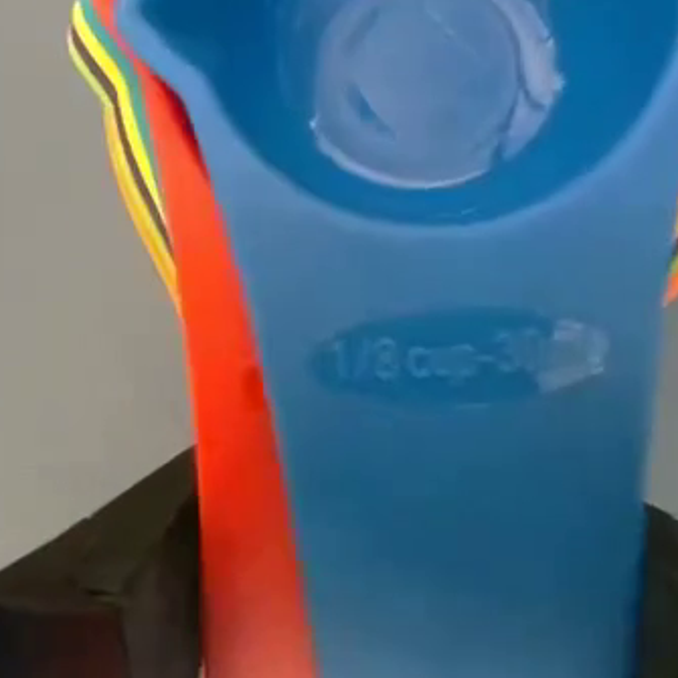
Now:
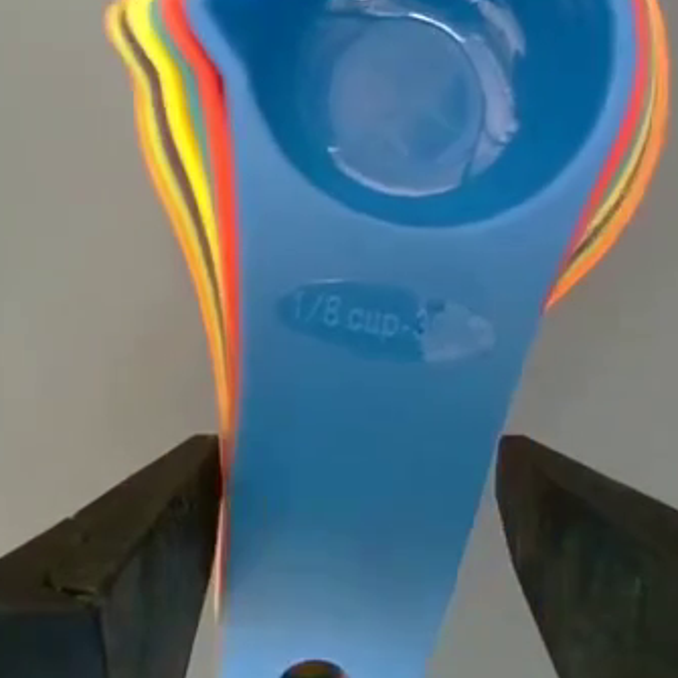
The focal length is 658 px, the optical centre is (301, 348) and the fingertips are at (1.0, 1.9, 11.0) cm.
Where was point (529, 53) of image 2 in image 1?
out of view
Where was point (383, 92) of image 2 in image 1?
[379, 58]
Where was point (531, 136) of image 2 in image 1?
[584, 91]
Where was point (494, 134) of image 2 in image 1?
[535, 94]
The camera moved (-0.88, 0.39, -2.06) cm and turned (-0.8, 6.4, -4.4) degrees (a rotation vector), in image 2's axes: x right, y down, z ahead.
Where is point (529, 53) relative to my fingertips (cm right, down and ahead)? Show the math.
In image 1: out of view, so can't triangulate
Depth ≈ 9.2 cm
Right of the camera = (x − centre x) × depth / focal length = (529 − 301) × 9.2 / 658 = 3.2 cm
Down from the camera = (y − centre y) × depth / focal length = (53 − 348) × 9.2 / 658 = -4.1 cm
Offset = (right, down, depth) − fingertips = (3.2, -4.1, 9.2) − (1.0, 1.9, 11.0) = (2.2, -6.0, -1.8) cm
Between the fingers? no
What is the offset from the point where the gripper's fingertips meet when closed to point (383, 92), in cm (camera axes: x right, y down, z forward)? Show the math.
In image 1: (379, 58)
Lens distortion: small
Without the rotation = (379, 58) rotated by (0.8, -6.4, 4.4) degrees = (328, 54)
Parallax in x = 328 − 383 = -55 px
Pixels from centre = 328 − 301 = 27 px
Depth = (focal length × move right − pixels from centre × move ahead) / parallax = (658 × (-0.88) − 27 × (-2.06)) / (-55) = (-579.04 − (-55.62)) / (-55) = -523.42 / (-55) = 9.5 cm
Right of the camera = (x − centre x) × depth / focal length = (383 − 301) × 9.5 / 658 = 1.2 cm
Down from the camera = (y − centre y) × depth / focal length = (92 − 348) × 9.5 / 658 = -3.7 cm
Offset = (right, down, depth) − fingertips = (1.2, -3.7, 9.5) − (1.0, 1.9, 11.0) = (0.2, -5.6, -1.5) cm
Between the fingers? no
